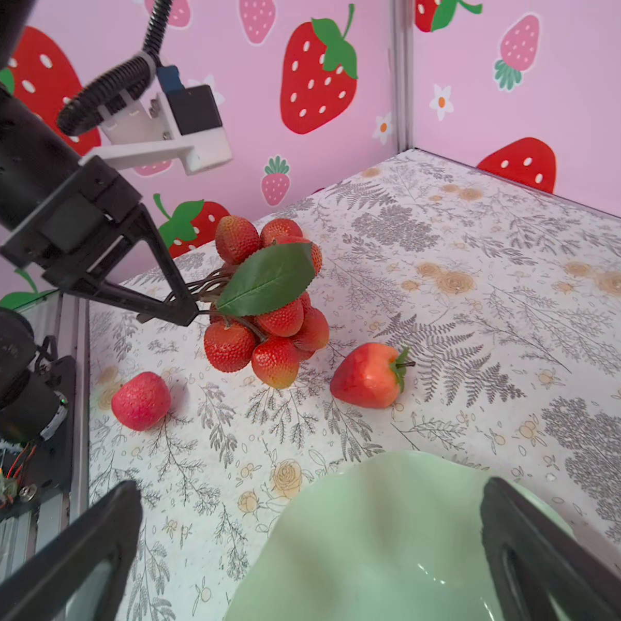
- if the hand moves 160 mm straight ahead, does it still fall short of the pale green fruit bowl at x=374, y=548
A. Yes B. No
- B.
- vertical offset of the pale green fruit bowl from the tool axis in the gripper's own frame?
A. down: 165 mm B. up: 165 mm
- A.
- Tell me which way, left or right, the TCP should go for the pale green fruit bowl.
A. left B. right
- B.
